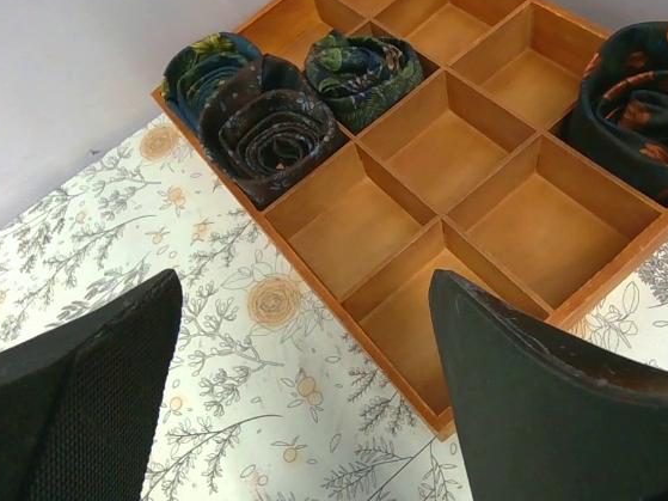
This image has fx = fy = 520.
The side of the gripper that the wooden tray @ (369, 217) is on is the right.
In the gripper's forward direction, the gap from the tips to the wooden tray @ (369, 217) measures 6.3 inches.
